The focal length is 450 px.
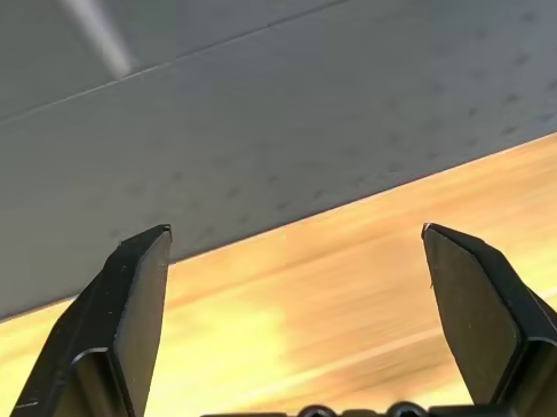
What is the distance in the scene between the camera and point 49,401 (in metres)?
0.068

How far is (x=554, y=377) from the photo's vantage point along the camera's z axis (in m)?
0.075

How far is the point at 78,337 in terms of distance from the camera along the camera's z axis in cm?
7.9

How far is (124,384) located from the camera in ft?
0.267

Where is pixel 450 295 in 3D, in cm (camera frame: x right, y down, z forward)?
(4.3, 2.2, 11.1)

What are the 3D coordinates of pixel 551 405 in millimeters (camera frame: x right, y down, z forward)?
(48, 34, 76)

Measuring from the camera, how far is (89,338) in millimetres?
78

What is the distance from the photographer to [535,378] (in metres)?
0.079

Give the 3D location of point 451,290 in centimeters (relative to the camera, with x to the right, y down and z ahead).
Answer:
(4.3, 2.1, 11.0)

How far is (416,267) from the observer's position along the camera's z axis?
27.6 cm

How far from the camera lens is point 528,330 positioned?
77mm

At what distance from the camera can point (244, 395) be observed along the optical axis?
0.838 feet
